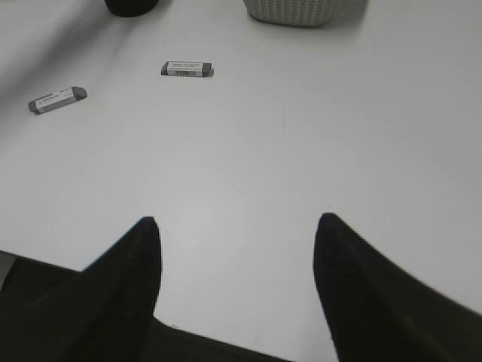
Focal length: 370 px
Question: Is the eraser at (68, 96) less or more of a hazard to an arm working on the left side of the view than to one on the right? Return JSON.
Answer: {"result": "more"}

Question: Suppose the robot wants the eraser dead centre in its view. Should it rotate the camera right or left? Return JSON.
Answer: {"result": "left"}

